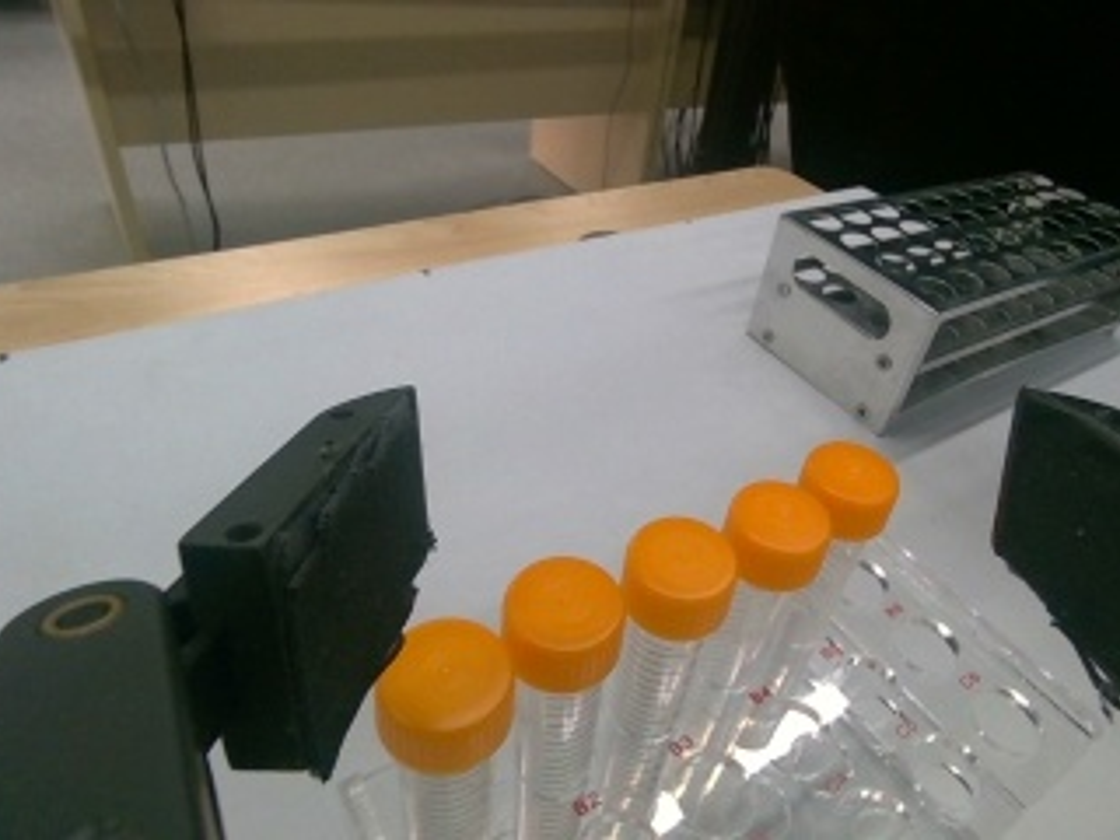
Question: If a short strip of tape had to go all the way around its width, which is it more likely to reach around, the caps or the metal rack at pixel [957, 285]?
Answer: the caps

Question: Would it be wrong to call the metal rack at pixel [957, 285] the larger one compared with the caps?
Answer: no

